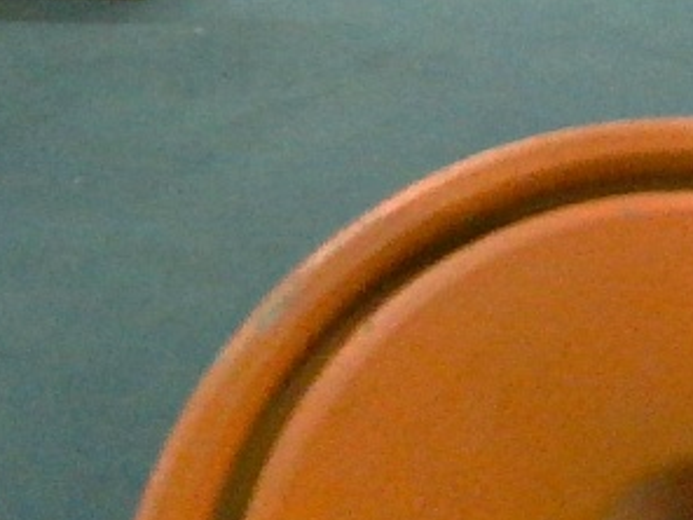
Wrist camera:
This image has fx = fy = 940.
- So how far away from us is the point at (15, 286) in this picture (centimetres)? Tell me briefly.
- In this image, the depth of the point at (15, 286) is roughly 59.6 centimetres.
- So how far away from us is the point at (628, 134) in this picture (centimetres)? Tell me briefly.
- In this image, the depth of the point at (628, 134) is roughly 8.9 centimetres.
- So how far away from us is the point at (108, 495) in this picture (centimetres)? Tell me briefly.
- In this image, the depth of the point at (108, 495) is roughly 42.7 centimetres.
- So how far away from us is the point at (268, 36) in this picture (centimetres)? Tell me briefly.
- In this image, the depth of the point at (268, 36) is roughly 106.9 centimetres.
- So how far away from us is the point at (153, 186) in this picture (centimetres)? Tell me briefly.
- In this image, the depth of the point at (153, 186) is roughly 72.4 centimetres.
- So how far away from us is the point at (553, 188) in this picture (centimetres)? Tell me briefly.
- In this image, the depth of the point at (553, 188) is roughly 9.0 centimetres.
